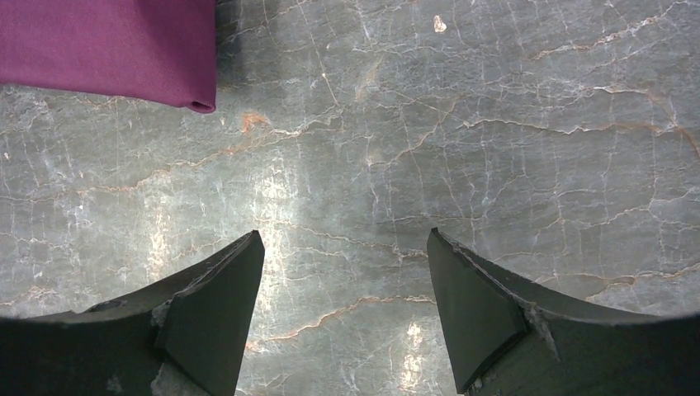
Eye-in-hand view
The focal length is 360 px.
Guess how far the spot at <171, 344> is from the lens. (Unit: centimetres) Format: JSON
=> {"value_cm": 7.2}
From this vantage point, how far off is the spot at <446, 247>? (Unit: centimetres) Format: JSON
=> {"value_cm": 12.3}
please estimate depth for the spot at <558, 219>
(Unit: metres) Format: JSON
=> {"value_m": 0.191}
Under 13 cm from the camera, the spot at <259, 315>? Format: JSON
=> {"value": false}
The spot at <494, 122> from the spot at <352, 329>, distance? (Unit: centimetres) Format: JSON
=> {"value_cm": 14.7}
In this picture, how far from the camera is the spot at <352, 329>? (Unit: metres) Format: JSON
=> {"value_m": 0.221}
